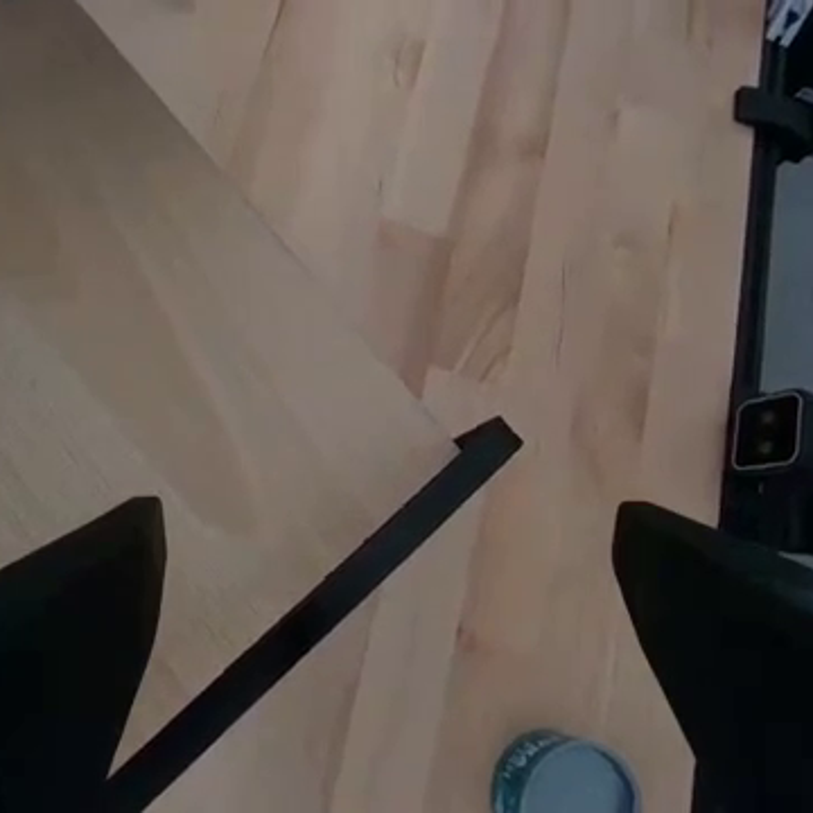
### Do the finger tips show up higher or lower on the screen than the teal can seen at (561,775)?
The finger tips are higher in the picture.

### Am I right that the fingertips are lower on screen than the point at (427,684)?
No.

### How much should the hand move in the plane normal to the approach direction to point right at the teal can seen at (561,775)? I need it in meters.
It's 0.097 m right and 0.227 m down.

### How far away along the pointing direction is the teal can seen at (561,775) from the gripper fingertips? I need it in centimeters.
About 17.2 cm.

